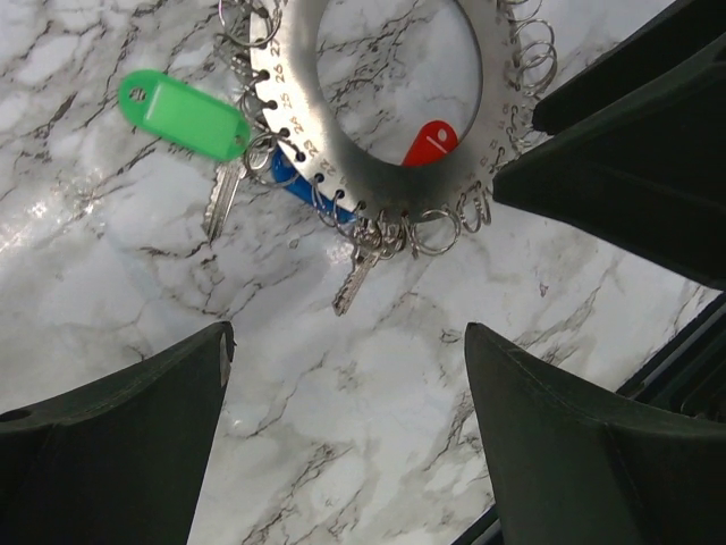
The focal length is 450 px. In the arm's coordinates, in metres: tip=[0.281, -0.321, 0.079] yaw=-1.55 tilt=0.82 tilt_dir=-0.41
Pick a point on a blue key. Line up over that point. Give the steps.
Blue key: pixel (284, 170)
Spot straight below the gripper: (297, 299)
Gap right in the image ≈ -0.006 m
Gap up in the image ≈ 0.058 m
Image right, in the arm's axes = (cos(yaw), sin(yaw)) = (cos(-1.55), sin(-1.55)) = (0.021, -1.000)
Image up, in the arm's axes = (-sin(yaw), cos(yaw)) = (1.000, 0.021)
Move = gap right · image right + gap up · image up = -0.006 · (0.021, -1.000) + 0.058 · (1.000, 0.021) = (0.058, 0.007) m
Goal = tip + move = (0.281, -0.321) + (0.058, 0.007) = (0.339, -0.314) m
Length of the move = √(0.058² + 0.007²) = 0.058 m
Lined up before the move (within 0.02 m)? 0.058 ≥ 0.02, so no
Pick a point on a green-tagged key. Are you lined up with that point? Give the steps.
Green-tagged key: pixel (160, 105)
Spot straight below the gripper: (297, 299)
Gap right in the image ≈ -0.053 m
Gap up in the image ≈ 0.081 m
Image right, in the arm's axes = (cos(yaw), sin(yaw)) = (cos(-1.55), sin(-1.55)) = (0.021, -1.000)
Image up, in the arm's axes = (-sin(yaw), cos(yaw)) = (1.000, 0.021)
Move = gap right · image right + gap up · image up = -0.053 · (0.021, -1.000) + 0.081 · (1.000, 0.021) = (0.080, 0.055) m
Goal = tip + move = (0.281, -0.321) + (0.080, 0.055) = (0.361, -0.266) m
Length of the move = √(0.080² + 0.055²) = 0.097 m
Lined up (within 0.02 m)? 0.097 ≥ 0.02, so no
